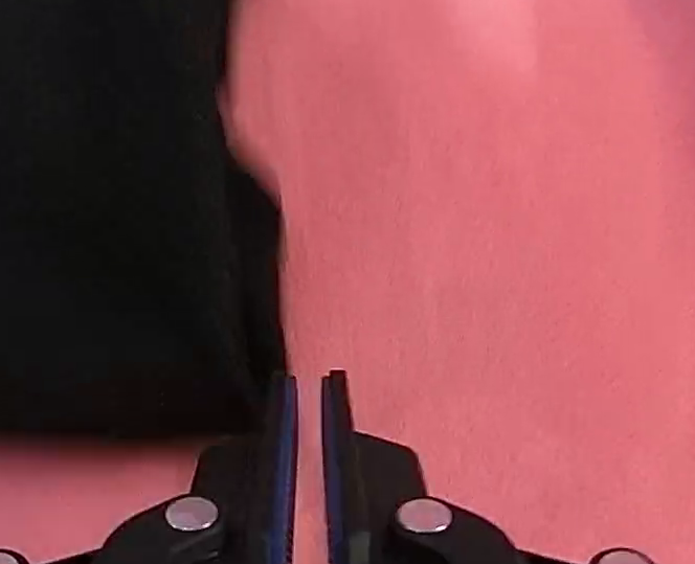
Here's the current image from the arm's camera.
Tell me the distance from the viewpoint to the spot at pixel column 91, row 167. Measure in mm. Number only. 165
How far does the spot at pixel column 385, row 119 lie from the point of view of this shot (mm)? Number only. 185
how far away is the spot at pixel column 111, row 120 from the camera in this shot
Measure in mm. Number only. 169
